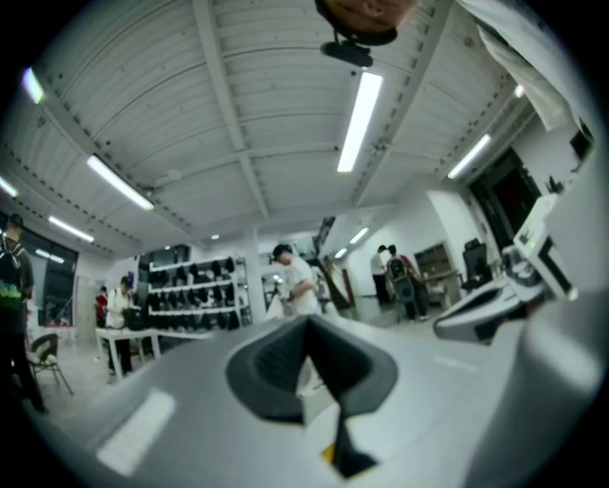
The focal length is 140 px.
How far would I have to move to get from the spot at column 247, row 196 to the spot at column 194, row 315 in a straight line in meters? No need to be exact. About 2.3 metres
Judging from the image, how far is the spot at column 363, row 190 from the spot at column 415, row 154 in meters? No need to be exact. About 1.3 metres
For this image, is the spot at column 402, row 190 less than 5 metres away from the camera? Yes
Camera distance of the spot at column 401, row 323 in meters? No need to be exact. About 2.4 metres
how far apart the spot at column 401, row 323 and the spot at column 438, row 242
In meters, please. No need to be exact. About 1.9 metres
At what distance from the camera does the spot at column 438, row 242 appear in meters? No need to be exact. About 2.4 metres
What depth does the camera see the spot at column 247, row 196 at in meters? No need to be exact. About 2.5 metres
